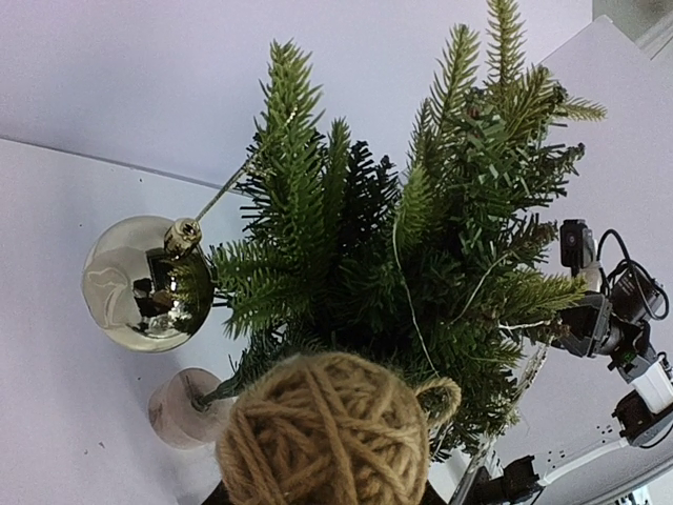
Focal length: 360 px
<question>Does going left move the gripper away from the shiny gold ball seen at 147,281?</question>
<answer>no</answer>
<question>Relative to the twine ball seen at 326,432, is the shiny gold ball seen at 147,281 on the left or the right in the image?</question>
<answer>left</answer>
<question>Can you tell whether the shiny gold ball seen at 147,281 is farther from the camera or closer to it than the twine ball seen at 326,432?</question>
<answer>farther</answer>
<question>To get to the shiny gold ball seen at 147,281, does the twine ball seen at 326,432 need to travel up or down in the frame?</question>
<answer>up</answer>
